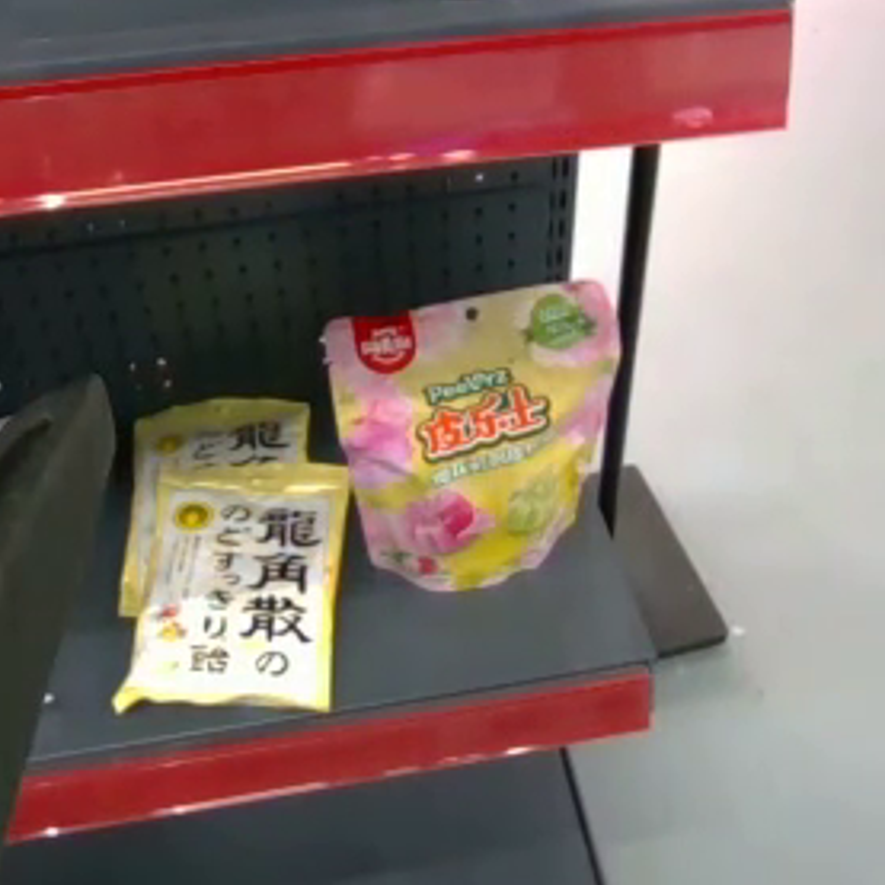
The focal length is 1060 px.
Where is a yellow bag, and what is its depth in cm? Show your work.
Pixel: (234, 544)
Opposite edges: (147, 581), (334, 599)
Apparent size = sqrt((334 - 147)**2 + (599 - 581)**2) = 188 px
True size ~ 12.5 cm
Distance from the camera = focal length * true size / apparent size = 1060 * 12.5 / 188 = 70.5 cm
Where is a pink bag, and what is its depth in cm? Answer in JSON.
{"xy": [474, 426], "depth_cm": 65.5}
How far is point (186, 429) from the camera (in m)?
0.811
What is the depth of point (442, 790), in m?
1.055
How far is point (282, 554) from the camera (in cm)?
72.7
